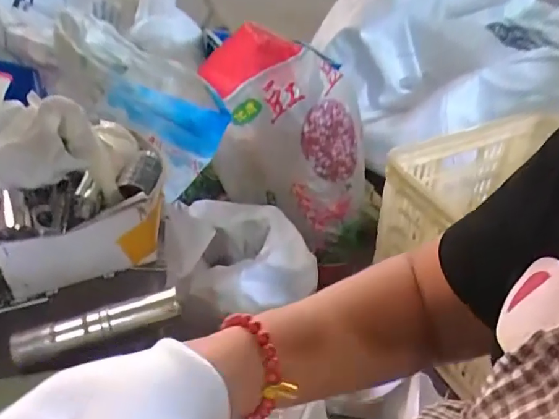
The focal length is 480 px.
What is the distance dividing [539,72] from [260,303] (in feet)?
3.71

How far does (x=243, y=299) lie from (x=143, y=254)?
1.362 ft

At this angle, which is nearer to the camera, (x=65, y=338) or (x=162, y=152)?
(x=65, y=338)

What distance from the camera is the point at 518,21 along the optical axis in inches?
77.26

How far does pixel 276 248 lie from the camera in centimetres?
85.4

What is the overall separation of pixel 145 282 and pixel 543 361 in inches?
12.85

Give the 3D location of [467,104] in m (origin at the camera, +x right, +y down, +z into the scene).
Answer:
(0.510, -0.287, 1.303)

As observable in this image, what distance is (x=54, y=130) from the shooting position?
0.37 m

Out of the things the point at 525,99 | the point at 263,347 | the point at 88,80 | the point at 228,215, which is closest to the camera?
the point at 263,347

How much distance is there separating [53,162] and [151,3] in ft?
3.07

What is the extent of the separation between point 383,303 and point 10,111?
0.36 meters

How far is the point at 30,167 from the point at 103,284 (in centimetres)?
11.5

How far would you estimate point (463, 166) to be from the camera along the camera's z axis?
88.4cm

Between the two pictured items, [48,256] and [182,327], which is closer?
[48,256]

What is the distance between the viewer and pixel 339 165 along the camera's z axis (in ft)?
3.41

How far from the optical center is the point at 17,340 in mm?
347

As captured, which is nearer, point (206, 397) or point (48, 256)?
point (206, 397)

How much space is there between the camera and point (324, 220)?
103.1cm

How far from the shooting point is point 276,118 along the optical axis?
996mm

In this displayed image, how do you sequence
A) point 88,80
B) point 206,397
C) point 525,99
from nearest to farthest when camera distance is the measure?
point 206,397
point 88,80
point 525,99

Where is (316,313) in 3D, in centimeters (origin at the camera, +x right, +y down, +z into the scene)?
(2.5, 7.1, 32.6)

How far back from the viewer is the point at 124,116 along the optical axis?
75.0 centimetres

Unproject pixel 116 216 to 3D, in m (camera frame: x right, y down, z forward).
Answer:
(-0.133, 0.006, 0.392)
